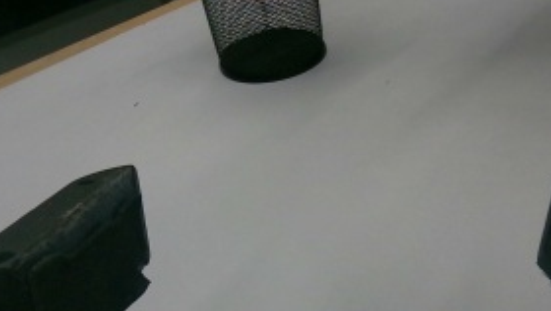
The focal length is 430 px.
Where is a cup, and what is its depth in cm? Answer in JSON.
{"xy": [272, 24], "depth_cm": 30.0}
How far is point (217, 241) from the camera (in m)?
0.198
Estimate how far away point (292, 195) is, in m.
0.214
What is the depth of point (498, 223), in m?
0.184
